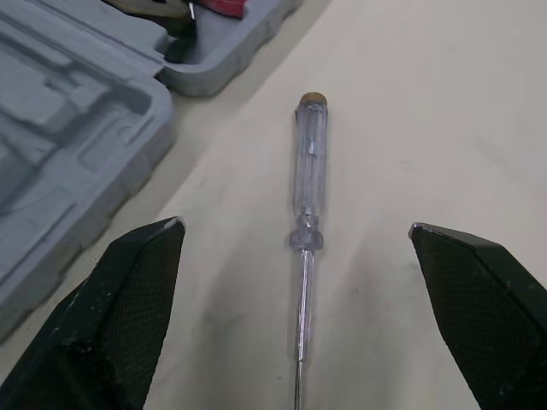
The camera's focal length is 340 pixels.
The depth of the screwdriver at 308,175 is 13.7 cm.
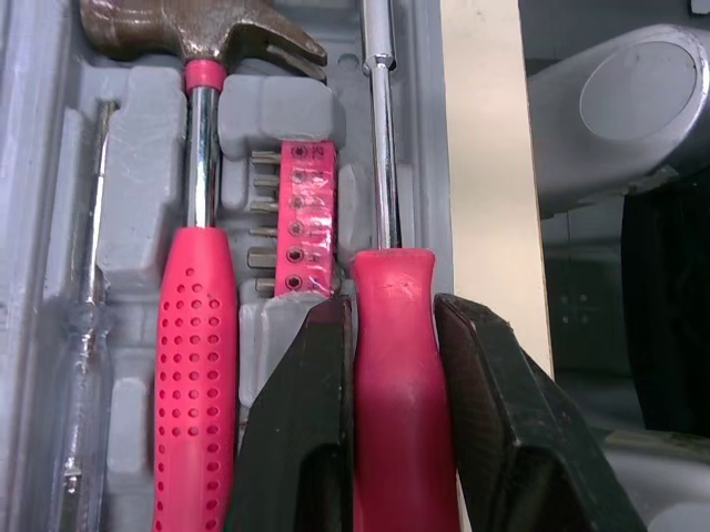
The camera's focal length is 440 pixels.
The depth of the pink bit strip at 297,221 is 12.4 cm.
